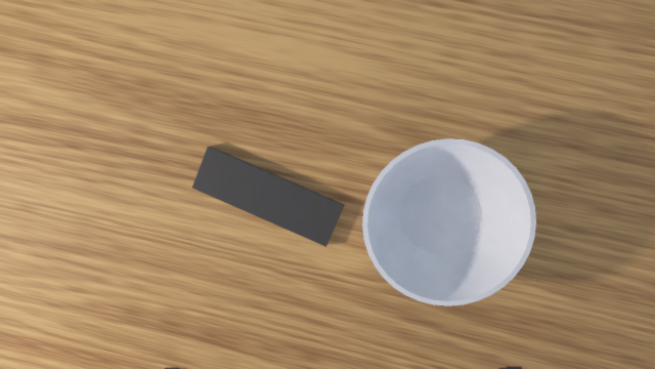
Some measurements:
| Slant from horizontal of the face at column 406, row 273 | 58 degrees |
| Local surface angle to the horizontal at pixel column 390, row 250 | 52 degrees |
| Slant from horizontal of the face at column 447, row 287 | 61 degrees |
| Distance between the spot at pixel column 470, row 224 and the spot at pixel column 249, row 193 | 0.147 metres |
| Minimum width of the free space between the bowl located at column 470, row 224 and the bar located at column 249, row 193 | 0.022 metres |
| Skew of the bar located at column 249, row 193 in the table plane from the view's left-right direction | 23 degrees |
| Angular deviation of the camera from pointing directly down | 9 degrees |
